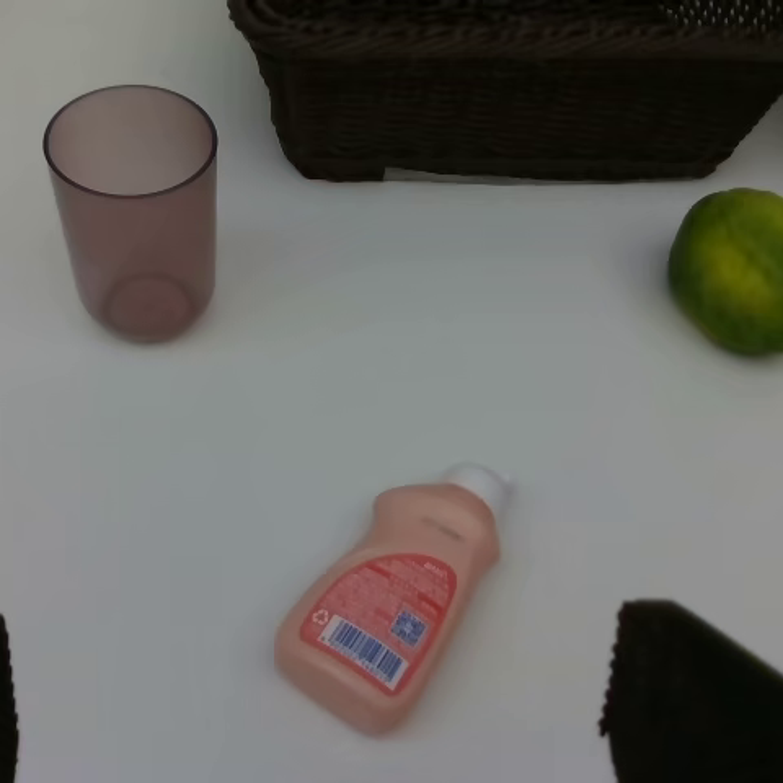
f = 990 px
Question: Starting your eye at the green-yellow fruit at (733, 256) in the image and moving it to the translucent mauve cup, does your gaze move right or left?
Answer: left

Question: From the camera's view, a person staring at the translucent mauve cup hears 'look at the green-yellow fruit at (733, 256)'. Which way do they turn, right or left?
Answer: right

Question: Is the claim 'the dark brown basket at (602, 90) is not on the left side of the photo' correct?
Answer: yes

